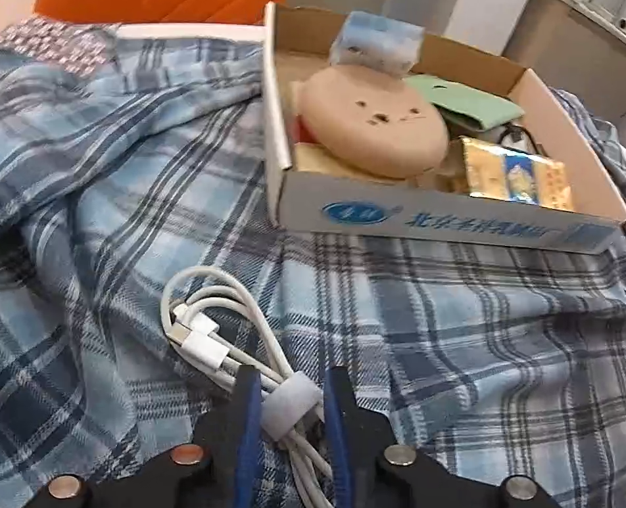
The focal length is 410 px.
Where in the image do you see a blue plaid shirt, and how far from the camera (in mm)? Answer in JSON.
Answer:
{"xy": [27, 230], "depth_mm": 131}

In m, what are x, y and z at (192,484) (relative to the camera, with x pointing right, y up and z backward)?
(-0.023, -0.045, -0.067)

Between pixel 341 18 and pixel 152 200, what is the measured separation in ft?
0.66

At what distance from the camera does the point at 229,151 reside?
21.6 centimetres

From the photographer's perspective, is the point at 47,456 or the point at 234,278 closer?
the point at 47,456

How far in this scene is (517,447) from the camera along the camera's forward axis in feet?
0.49

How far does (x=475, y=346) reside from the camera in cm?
17.3

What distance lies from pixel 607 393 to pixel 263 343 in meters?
0.20

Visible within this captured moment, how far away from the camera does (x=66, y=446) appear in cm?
10.7

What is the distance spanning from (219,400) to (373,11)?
104.3cm

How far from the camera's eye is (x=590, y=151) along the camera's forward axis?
0.812ft

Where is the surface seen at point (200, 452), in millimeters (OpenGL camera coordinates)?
(-23, -41, -74)

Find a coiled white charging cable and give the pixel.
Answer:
(211, 342)

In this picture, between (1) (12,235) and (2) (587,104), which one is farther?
(2) (587,104)

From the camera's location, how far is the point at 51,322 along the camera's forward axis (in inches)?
5.16

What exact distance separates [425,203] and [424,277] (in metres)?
0.04

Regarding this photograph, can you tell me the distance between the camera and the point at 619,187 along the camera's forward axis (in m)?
0.27

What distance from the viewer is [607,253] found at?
0.23 meters

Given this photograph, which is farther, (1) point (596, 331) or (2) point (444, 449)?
(1) point (596, 331)
